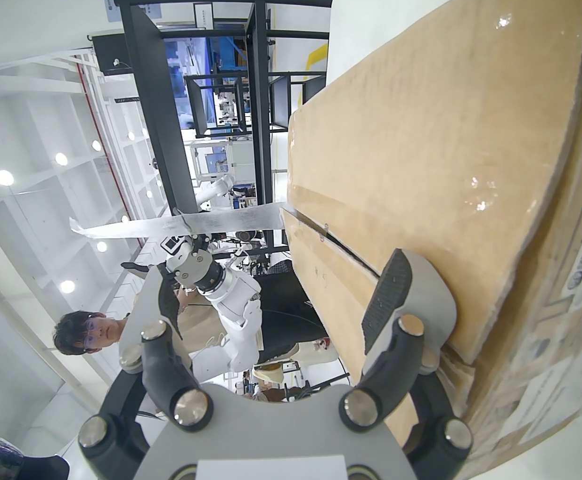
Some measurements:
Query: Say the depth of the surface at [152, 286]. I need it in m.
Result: approx. 0.096 m
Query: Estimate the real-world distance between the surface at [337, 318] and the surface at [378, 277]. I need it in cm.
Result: approx. 8.9 cm
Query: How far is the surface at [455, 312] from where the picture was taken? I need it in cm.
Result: approx. 7.6 cm
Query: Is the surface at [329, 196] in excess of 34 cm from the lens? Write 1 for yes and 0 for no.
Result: 0
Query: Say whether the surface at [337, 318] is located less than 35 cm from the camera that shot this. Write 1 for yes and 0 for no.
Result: 1
